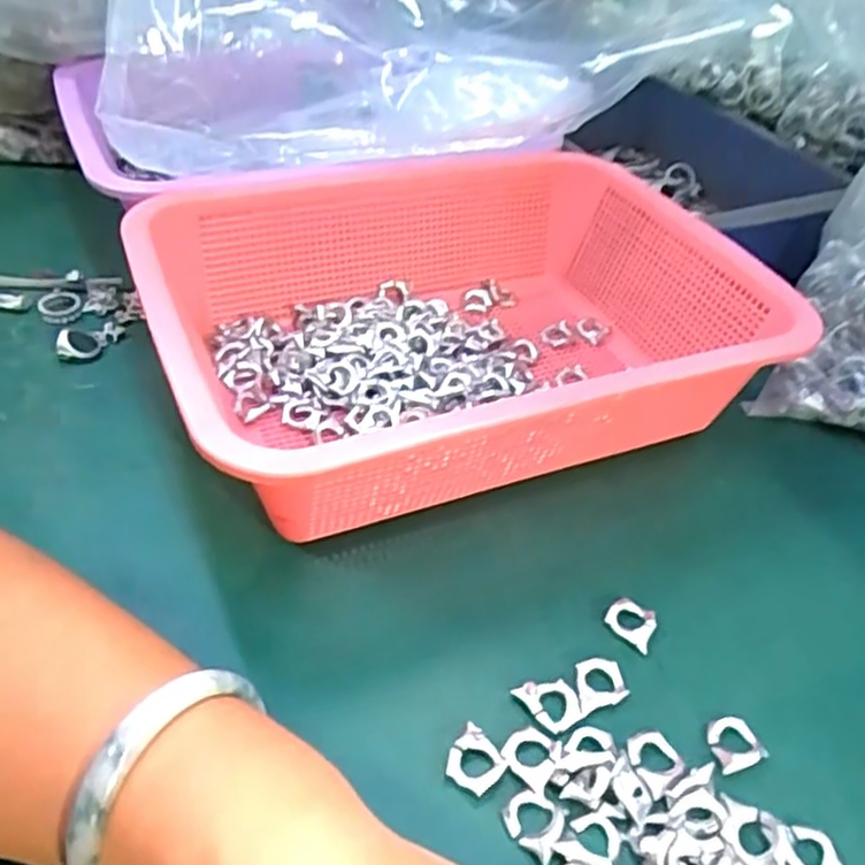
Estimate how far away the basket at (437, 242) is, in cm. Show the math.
Endpoints: (194, 448), (785, 281)
Real size ≈ 32.6 cm
Size in the image = √((785 − 194)² + (448 − 281)²) = 614 px
Focal length ≈ 780 px
Depth = focal length × real size ÷ size in the image = 780 × 32.6 ÷ 614 = 41.4 cm
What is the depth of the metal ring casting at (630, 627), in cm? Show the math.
Endpoints: (606, 611), (652, 635)
Real size ≈ 2.2 cm
Size in the image = √((652 − 606)² + (635 − 611)²) = 52 px
Depth = focal length × real size ÷ size in the image = 780 × 2.2 ÷ 52 = 33.0 cm
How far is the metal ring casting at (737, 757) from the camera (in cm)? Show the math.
Endpoints: (723, 717), (748, 769)
Real size ≈ 2.2 cm
Size in the image = √((748 − 723)² + (769 − 717)²) = 58 px
Depth = focal length × real size ÷ size in the image = 780 × 2.2 ÷ 58 = 29.6 cm
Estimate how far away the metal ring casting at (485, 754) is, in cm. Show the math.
Endpoints: (490, 740), (457, 786)
Real size ≈ 2.0 cm
Size in the image = √((490 − 457)² + (786 − 740)²) = 57 px
Depth = focal length × real size ÷ size in the image = 780 × 2.0 ÷ 57 = 27.4 cm
